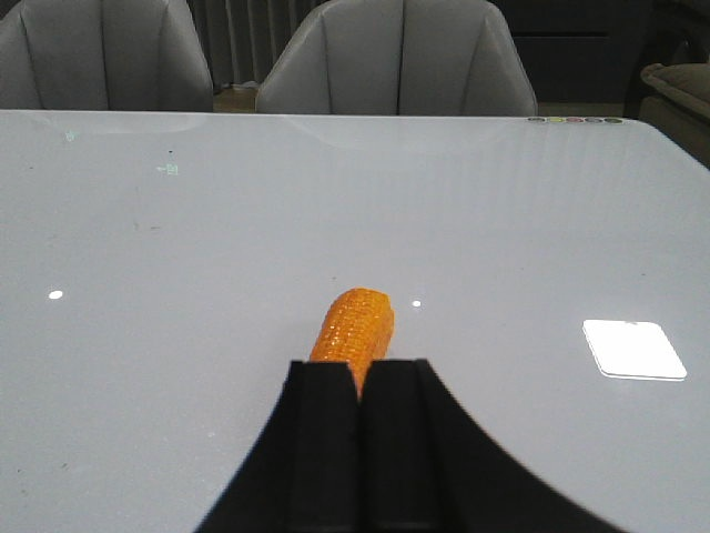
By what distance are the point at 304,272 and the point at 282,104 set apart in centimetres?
56.3

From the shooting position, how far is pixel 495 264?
1.550ft

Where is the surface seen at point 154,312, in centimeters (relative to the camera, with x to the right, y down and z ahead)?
(-14.9, 4.5, 41.5)

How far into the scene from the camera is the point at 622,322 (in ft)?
1.328

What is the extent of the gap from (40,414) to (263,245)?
0.743ft

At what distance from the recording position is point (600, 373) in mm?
359

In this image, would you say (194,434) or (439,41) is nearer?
(194,434)

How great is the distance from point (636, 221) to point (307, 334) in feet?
1.164

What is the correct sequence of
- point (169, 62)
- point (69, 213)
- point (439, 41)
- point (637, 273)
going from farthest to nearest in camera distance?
point (169, 62)
point (439, 41)
point (69, 213)
point (637, 273)

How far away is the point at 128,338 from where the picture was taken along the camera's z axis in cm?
39.0

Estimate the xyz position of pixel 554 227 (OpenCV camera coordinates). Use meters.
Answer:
(0.195, -0.026, 0.529)

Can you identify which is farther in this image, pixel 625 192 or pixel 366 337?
pixel 625 192

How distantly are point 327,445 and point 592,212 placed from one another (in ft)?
1.762

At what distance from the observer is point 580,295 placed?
43.2cm

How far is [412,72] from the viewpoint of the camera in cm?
98.1

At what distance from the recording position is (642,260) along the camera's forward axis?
47.7 centimetres

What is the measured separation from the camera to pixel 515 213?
0.555 m

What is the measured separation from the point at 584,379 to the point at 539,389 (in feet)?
0.106

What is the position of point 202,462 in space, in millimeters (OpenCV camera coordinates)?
(-82, 114, 301)

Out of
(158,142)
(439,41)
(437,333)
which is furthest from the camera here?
(439,41)

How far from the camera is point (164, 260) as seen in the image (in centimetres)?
48.0

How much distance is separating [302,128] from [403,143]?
0.501 ft

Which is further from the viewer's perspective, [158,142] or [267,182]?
[158,142]
